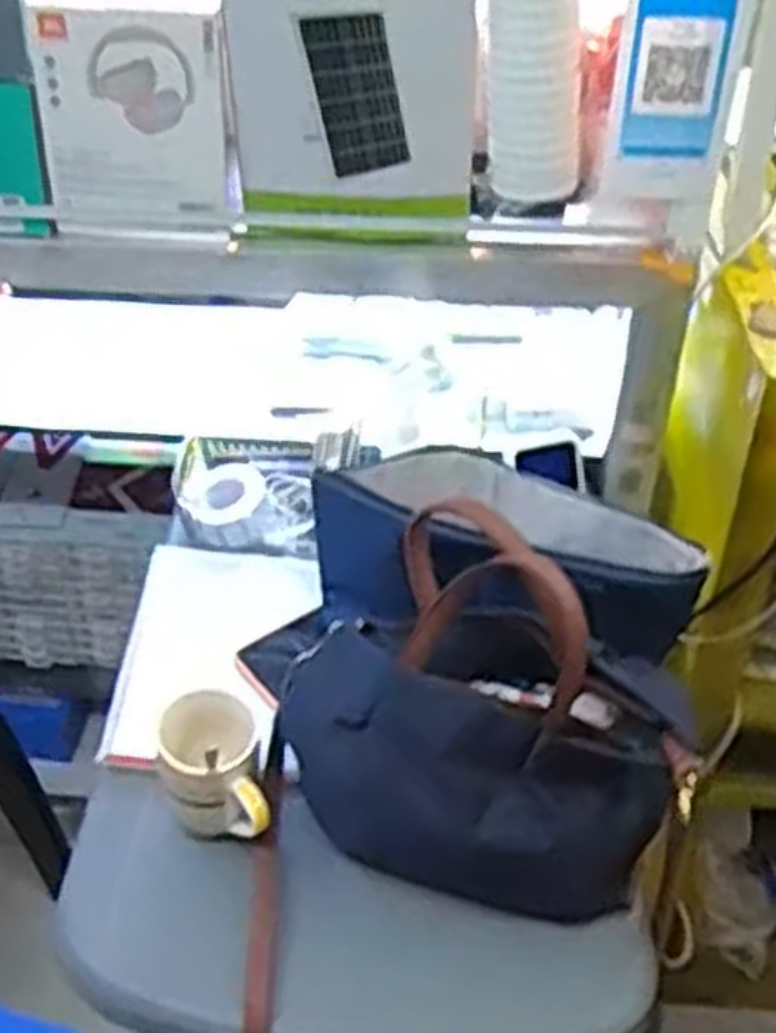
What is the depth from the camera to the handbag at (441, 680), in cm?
84.0
